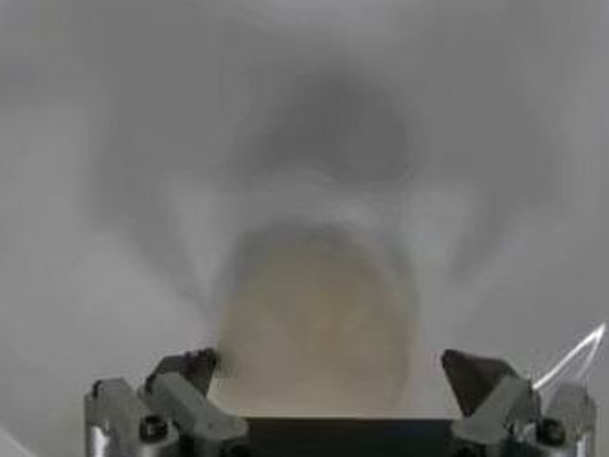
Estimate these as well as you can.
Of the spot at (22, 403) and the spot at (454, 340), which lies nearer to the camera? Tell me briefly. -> The spot at (22, 403) is closer.
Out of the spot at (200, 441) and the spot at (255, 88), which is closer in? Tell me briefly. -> The closer one is the spot at (200, 441).
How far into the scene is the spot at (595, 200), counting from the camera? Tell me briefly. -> It's 275 millimeters away.
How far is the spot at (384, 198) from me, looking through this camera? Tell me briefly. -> Around 262 millimeters.
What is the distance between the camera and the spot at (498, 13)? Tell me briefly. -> Its depth is about 257 millimeters.
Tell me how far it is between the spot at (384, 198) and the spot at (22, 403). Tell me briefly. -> That's roughly 171 millimeters.
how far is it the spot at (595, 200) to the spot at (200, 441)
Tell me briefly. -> 215 millimeters
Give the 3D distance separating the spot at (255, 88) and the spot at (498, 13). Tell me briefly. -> 111 millimeters or so.
